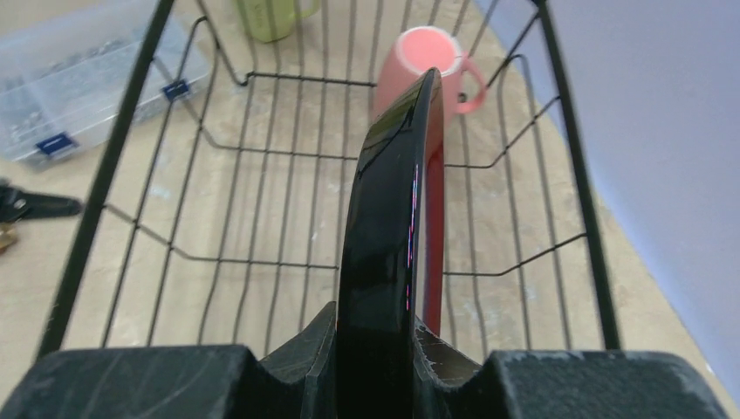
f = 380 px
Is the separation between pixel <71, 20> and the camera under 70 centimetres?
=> yes
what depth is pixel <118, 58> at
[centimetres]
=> 39.0 centimetres
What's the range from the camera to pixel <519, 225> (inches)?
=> 16.3 inches
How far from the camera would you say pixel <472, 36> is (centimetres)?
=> 51.6 centimetres
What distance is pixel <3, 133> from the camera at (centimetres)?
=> 34.6 centimetres
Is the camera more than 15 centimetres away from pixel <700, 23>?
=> yes
